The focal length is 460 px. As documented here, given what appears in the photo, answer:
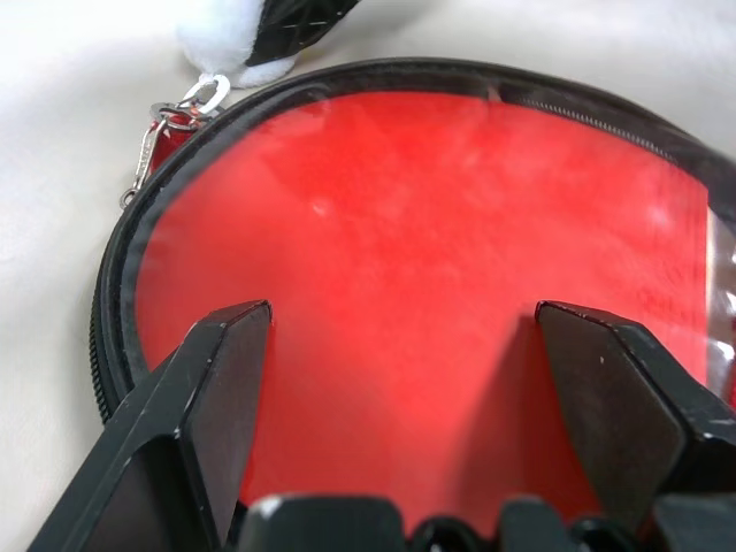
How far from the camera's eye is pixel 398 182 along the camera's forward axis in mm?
132

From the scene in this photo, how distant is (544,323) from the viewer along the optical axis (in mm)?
101

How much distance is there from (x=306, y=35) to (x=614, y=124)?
0.381 feet

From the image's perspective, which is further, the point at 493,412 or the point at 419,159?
the point at 419,159

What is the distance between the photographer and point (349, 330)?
10.5 cm

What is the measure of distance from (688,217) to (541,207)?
0.132ft

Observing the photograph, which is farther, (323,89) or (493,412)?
(323,89)

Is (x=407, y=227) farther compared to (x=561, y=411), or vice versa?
(x=407, y=227)

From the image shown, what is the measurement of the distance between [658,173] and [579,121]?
3.0cm

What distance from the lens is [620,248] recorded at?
0.119m

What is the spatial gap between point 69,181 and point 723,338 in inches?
7.59

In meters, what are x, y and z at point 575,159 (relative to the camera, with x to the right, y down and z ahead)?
(0.065, -0.037, 0.138)

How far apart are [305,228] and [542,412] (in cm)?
7.3

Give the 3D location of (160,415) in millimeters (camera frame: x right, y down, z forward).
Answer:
(-27, 18, 59)

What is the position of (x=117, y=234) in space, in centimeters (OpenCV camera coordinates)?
(-6.0, -1.1, 10.8)

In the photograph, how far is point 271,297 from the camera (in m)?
0.109

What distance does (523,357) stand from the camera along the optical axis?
10.0 centimetres

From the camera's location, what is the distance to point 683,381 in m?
0.064

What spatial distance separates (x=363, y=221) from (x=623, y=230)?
0.072 meters

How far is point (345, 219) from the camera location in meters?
0.124

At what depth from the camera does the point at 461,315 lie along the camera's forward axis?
0.351 ft
